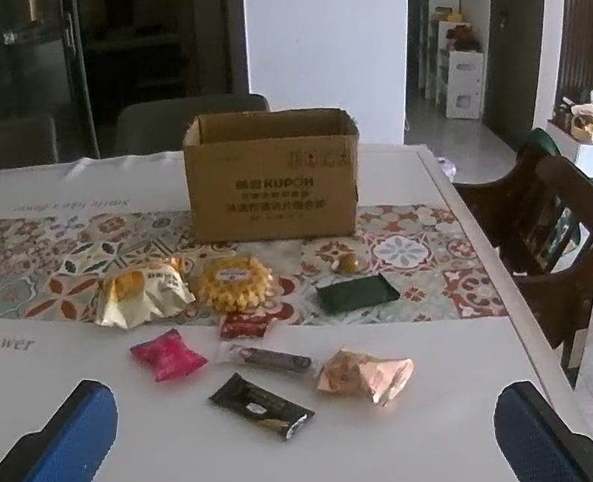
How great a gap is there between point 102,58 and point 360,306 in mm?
1819

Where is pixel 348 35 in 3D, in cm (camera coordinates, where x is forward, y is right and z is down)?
(156.9, 18.6, -75.1)

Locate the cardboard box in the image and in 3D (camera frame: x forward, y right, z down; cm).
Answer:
(270, 174), at (60.2, -3.4, -8.7)

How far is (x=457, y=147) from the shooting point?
123.44 inches

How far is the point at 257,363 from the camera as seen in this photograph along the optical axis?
0.443m

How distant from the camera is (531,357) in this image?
0.432 metres

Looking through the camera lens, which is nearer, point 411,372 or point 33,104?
point 411,372

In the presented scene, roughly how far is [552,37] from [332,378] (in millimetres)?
2747

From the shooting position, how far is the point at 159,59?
184.1cm

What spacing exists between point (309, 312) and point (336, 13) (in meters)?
1.360

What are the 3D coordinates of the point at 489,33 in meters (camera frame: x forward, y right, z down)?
(3.255, 1.553, -1.693)

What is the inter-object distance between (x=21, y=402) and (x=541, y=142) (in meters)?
0.943

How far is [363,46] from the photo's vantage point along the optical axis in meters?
1.591

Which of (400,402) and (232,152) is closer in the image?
(400,402)

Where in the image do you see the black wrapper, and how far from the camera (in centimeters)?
[262,406], 39.5 centimeters

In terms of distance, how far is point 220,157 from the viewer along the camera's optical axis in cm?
58.6

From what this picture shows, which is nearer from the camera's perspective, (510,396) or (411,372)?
(510,396)

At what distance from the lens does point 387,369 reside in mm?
400

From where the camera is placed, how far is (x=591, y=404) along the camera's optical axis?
1.157 metres
